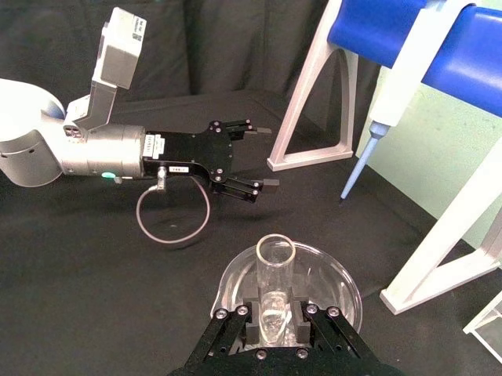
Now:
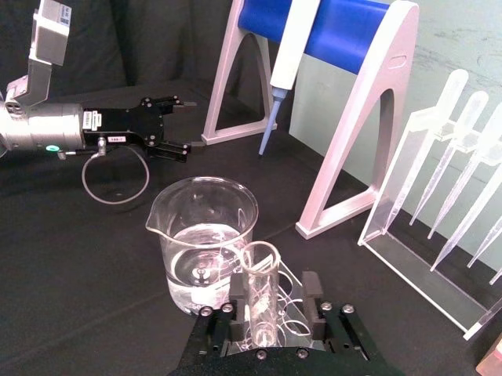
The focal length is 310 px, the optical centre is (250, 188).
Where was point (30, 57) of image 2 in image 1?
[94, 78]
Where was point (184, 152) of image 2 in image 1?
[255, 191]
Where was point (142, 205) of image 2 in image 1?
[198, 243]
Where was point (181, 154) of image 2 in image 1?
[251, 194]
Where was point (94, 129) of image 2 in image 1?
[155, 157]
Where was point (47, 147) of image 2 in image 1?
[103, 174]
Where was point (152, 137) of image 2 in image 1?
[219, 171]
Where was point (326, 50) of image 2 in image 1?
[456, 82]
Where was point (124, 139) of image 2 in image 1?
[187, 169]
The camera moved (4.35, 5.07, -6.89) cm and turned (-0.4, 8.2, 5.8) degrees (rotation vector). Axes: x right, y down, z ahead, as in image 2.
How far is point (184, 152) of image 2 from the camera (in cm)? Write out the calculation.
Same point in image 1: (255, 191)
Lens distortion: small
Without the rotation = (255, 191) rotated by (0.4, -8.2, -5.8) degrees = (211, 191)
Shift in y = 191 − 152 = 39 px
Pixels from centre = 191 − 188 = 3 px
Depth = (focal length × move down − pixels from centre × move ahead) ÷ shift = (310 × 5.07 − 3 × (-6.89)) ÷ 39 = (1571.7 − (-20.67)) ÷ 39 = 1592.37 ÷ 39 = 40.8 cm
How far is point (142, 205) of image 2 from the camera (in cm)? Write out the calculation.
Same point in image 1: (198, 243)
Lens distortion: small
Without the rotation = (198, 243) rotated by (0.4, -8.2, -5.8) degrees = (157, 250)
Shift in y = 250 − 205 = 45 px
Pixels from centre = 250 − 188 = 62 px
Depth = (focal length × move down − pixels from centre × move ahead) ÷ shift = (310 × 5.07 − 62 × (-6.89)) ÷ 45 = (1571.7 − (-427.18)) ÷ 45 = 1998.88 ÷ 45 = 44.4 cm
